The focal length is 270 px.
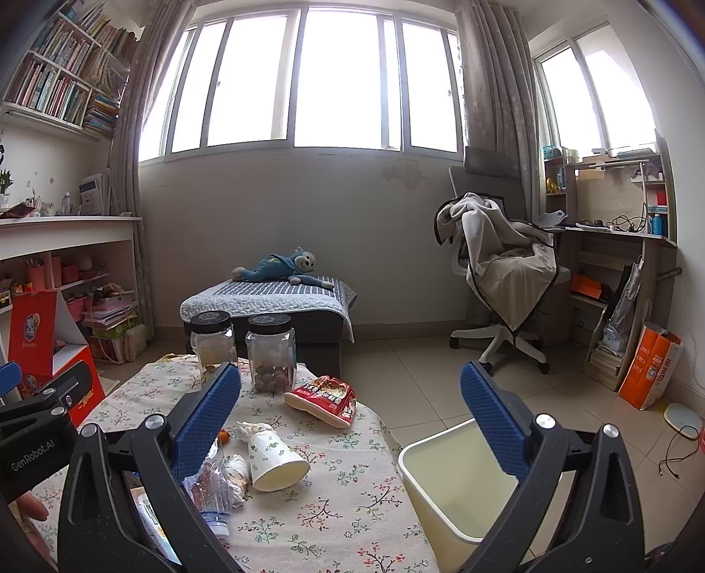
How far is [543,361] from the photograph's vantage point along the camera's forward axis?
3.334 feet

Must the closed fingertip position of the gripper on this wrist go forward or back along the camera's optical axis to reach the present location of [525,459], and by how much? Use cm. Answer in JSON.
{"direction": "back", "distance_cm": 7.1}

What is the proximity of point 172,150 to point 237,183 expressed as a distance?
517 mm

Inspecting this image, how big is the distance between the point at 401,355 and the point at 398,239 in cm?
61.0

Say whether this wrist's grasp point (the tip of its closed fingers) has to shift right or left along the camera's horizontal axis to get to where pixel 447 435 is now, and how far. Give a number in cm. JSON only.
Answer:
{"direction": "right", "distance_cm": 16.7}

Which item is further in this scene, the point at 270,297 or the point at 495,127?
the point at 495,127

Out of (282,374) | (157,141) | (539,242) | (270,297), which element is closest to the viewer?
(282,374)

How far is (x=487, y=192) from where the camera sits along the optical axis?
1.310 metres

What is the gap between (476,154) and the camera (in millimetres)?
1308

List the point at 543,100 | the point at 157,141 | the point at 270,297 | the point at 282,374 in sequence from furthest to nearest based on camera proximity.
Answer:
the point at 543,100 → the point at 157,141 → the point at 270,297 → the point at 282,374

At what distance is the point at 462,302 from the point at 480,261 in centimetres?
62.6

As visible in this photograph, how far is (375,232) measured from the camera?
1.427 metres

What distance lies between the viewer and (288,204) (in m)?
1.335

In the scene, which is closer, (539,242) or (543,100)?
(539,242)

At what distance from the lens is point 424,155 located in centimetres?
138.5

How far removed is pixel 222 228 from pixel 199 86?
96.3 cm

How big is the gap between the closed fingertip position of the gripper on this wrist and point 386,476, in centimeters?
31.2

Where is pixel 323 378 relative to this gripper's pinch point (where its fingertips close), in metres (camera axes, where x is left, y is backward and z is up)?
(0.059, -0.388, -0.142)

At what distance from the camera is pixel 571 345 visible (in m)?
1.254

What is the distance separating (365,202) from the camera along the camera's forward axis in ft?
4.564

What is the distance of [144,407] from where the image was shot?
40.9cm

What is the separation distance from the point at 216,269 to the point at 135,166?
2.559 ft

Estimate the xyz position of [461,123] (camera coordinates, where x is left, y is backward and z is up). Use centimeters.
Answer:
(-67.9, -138.3, 103.3)

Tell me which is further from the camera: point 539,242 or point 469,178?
point 469,178

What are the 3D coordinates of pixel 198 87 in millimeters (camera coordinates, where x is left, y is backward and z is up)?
(938, -1117, 1221)

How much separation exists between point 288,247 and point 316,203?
272mm

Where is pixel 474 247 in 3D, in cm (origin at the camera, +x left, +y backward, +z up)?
(-48.1, -99.2, 15.9)
